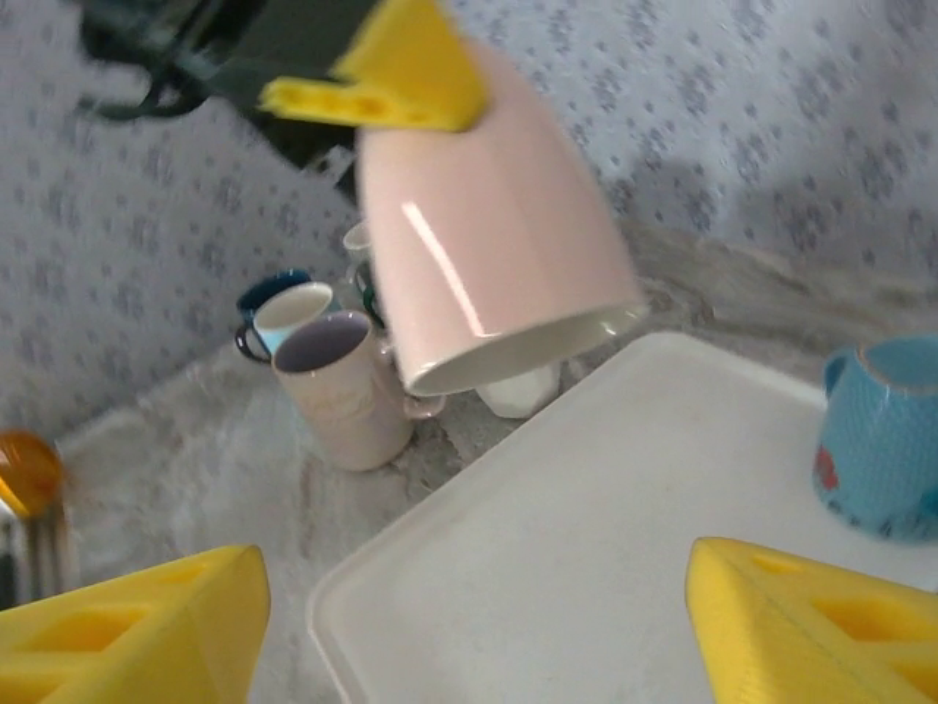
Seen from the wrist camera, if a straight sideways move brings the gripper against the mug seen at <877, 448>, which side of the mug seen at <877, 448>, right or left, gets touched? Left.
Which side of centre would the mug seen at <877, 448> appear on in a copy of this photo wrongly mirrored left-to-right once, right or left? Left.
